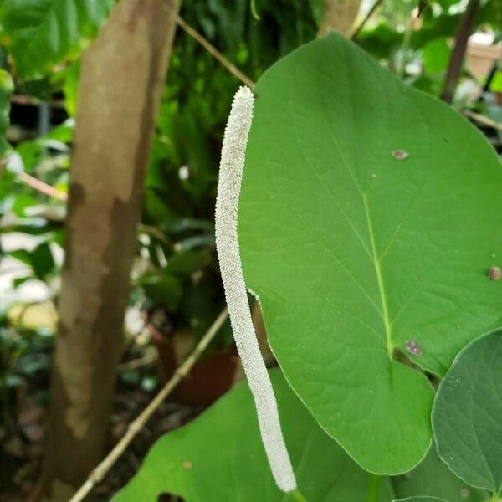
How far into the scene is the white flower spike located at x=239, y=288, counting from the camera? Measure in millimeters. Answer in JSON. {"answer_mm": 278}
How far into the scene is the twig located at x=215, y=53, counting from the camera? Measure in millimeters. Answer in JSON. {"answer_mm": 446}
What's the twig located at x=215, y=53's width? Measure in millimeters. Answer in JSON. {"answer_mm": 3}
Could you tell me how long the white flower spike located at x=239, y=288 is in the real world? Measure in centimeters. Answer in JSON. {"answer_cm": 12.3}
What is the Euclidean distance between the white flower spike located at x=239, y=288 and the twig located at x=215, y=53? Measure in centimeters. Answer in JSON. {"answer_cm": 20.1}
